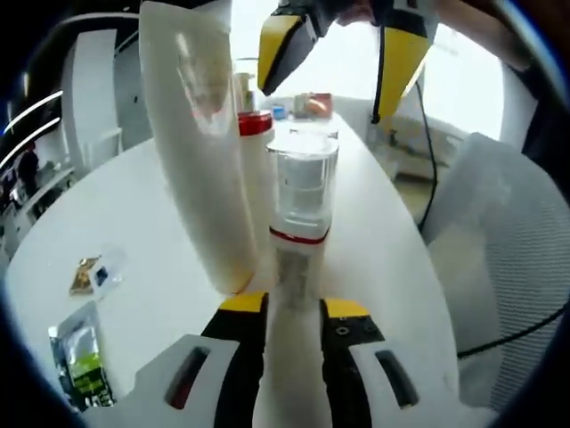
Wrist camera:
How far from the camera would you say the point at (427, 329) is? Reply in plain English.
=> The point at (427, 329) has a depth from the camera of 10.7 centimetres.
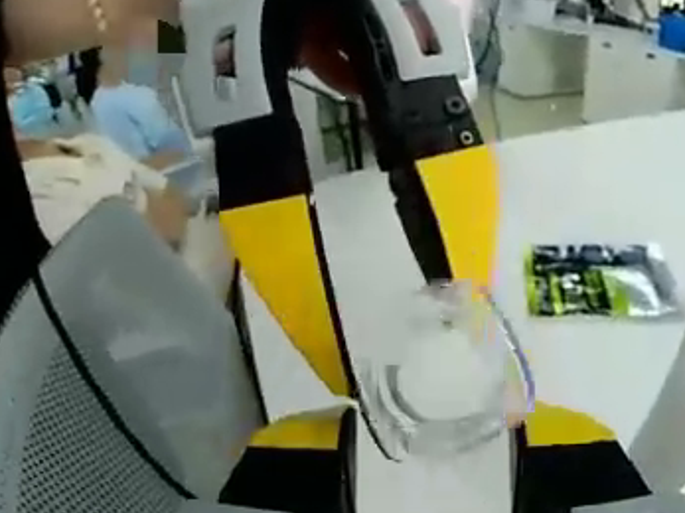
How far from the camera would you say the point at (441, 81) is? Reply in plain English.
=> The point at (441, 81) has a depth from the camera of 10.4 centimetres.
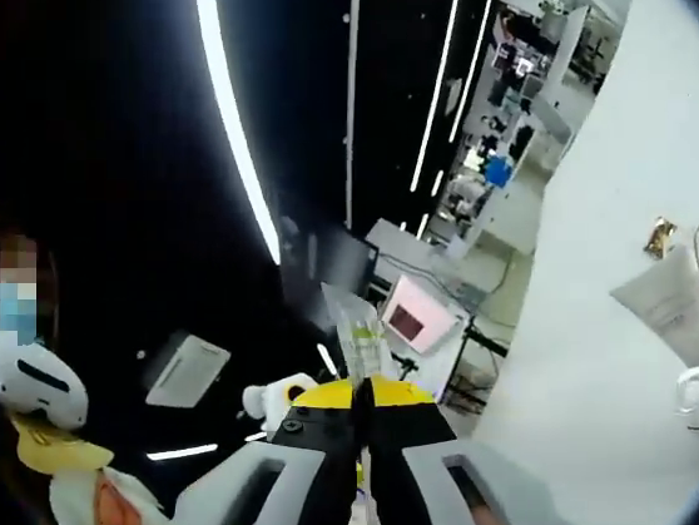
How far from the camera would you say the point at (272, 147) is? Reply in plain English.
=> The point at (272, 147) has a depth from the camera of 238.0 centimetres.
